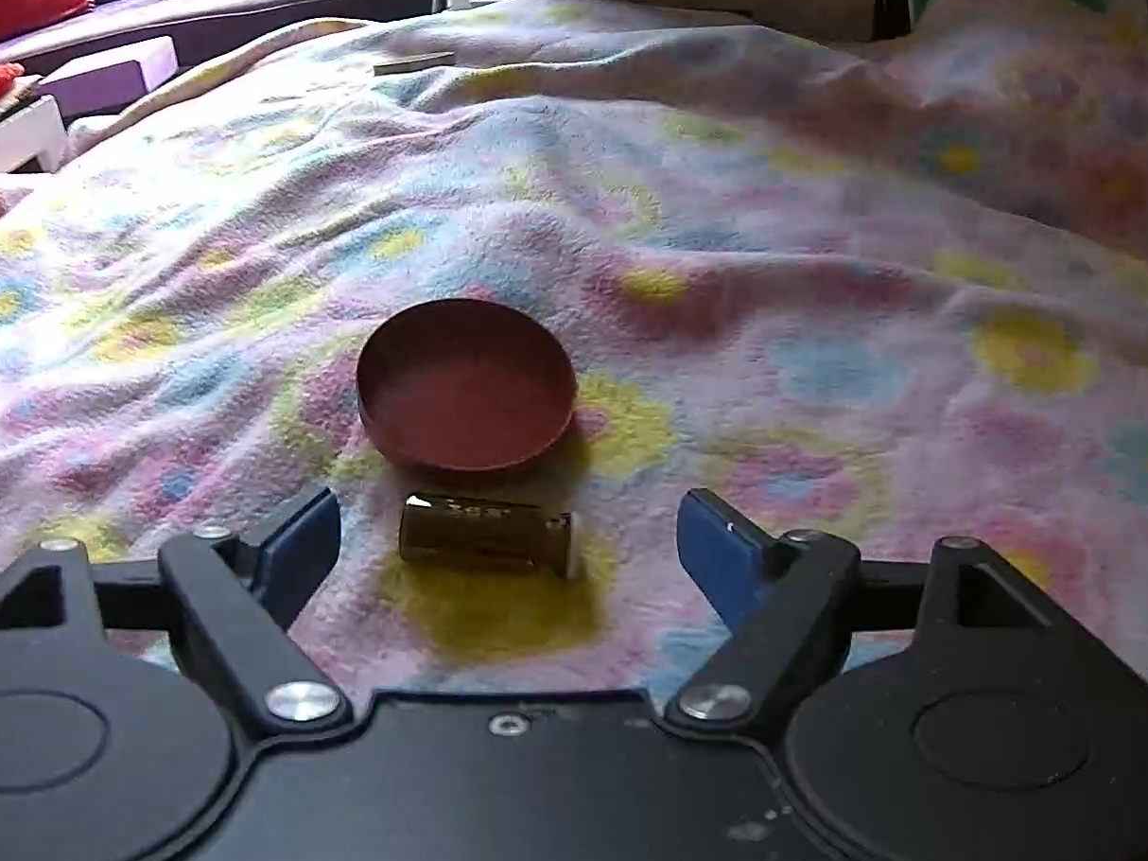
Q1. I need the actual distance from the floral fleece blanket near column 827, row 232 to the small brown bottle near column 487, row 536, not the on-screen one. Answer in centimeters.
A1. 22.9

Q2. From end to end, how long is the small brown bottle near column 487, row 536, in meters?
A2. 0.051

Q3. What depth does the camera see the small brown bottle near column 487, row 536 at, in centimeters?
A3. 19.8

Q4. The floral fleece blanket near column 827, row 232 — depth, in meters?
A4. 0.321

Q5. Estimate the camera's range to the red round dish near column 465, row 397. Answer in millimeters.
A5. 240

